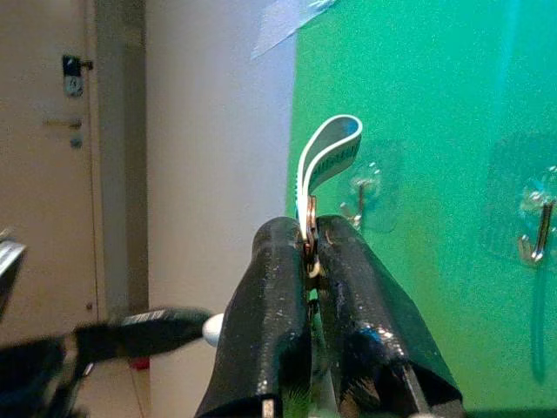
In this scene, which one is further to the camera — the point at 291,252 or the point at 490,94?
the point at 490,94

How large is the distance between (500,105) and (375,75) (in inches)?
3.23

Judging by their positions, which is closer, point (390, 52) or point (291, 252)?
point (291, 252)

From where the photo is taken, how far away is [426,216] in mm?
183

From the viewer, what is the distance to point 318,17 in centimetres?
27.3

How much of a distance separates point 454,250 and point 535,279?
0.035m

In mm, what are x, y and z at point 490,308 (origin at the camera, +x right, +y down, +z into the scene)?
(93, 46, 155)

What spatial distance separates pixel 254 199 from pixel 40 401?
10.25 inches

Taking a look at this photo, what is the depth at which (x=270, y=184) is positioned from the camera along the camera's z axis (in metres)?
0.354

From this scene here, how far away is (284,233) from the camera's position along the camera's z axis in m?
0.085

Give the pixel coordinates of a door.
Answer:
(43, 175)

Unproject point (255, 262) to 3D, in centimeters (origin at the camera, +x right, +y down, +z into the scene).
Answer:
(-0.5, 1.2, 7.5)

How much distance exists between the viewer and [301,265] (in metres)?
0.075

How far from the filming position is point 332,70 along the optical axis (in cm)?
25.4

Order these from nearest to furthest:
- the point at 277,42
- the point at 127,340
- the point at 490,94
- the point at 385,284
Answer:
the point at 385,284 → the point at 490,94 → the point at 127,340 → the point at 277,42

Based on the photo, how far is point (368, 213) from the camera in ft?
0.725

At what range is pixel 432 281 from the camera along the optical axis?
17.9 cm

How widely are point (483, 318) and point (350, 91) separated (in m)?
0.155
